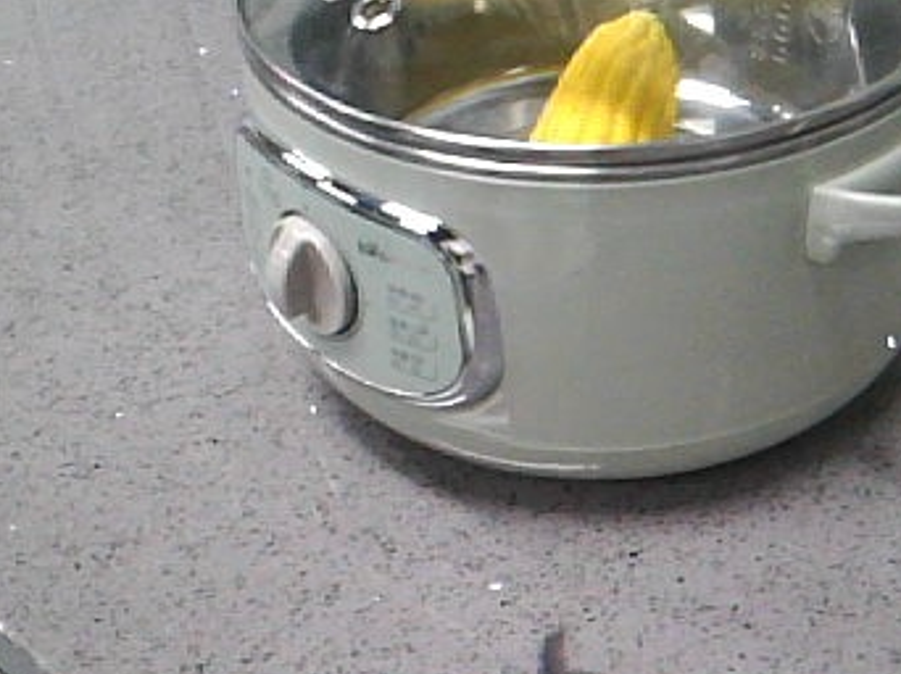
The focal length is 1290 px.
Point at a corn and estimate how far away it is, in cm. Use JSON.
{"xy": [612, 98], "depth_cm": 46.1}
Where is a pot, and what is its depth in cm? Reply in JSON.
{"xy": [654, 304], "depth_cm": 36.8}
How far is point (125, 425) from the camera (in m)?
0.481
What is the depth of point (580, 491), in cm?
44.5
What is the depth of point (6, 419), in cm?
48.7
